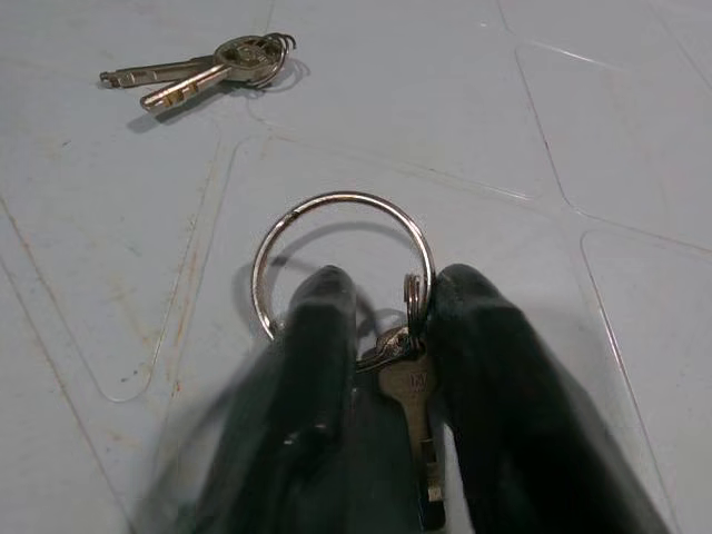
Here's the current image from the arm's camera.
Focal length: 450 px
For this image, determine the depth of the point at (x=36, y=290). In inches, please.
4.2 in
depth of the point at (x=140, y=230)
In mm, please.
120 mm
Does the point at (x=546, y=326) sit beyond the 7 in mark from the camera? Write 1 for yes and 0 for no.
0
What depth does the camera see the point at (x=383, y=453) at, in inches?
3.7 in
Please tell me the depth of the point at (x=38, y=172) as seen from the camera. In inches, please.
4.9 in
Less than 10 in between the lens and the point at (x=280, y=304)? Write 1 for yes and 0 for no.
1
